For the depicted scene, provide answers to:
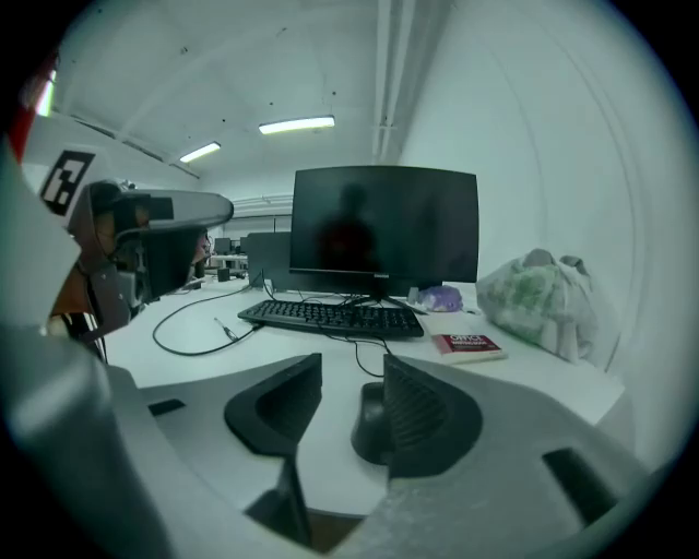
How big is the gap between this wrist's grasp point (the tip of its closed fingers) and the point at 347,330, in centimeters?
24.0

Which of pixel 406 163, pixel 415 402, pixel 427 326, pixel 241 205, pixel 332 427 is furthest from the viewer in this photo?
pixel 241 205

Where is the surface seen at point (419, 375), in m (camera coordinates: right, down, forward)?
(0.037, 0.053, 0.076)

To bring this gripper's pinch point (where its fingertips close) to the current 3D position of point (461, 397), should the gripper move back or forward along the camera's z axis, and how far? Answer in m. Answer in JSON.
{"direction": "back", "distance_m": 0.056}

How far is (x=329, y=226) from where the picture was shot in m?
0.513

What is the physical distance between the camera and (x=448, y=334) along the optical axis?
13.52 inches

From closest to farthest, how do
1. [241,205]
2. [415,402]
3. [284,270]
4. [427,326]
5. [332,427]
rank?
[415,402] < [332,427] < [427,326] < [284,270] < [241,205]

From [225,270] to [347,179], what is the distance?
27.48 inches

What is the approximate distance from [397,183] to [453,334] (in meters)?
0.461

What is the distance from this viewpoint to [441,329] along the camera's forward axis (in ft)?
1.261

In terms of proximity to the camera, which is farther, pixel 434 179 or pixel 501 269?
pixel 434 179

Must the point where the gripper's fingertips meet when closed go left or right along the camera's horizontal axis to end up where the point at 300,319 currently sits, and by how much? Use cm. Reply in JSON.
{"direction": "left", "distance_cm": 11.0}

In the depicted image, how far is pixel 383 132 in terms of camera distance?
2.114 m

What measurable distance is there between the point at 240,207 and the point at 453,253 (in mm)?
4836

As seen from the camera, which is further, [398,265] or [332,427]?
[398,265]

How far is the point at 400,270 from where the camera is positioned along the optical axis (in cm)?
49.8

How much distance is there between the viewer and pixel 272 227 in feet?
13.223

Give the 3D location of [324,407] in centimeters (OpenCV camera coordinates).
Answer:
(-3.3, 16.7, 17.2)

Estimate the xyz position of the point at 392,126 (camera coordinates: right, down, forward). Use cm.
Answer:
(61.6, -221.7, 190.1)

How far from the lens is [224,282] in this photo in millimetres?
689

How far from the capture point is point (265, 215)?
12.943 ft

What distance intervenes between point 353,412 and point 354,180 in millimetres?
569

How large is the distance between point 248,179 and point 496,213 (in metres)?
4.680

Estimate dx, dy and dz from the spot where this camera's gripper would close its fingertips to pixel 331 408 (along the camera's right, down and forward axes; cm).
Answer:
(-1.8, 11.4, 6.5)

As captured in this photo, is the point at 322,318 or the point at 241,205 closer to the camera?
the point at 322,318

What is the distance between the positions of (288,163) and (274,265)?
12.043 feet

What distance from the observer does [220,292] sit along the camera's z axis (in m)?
0.611
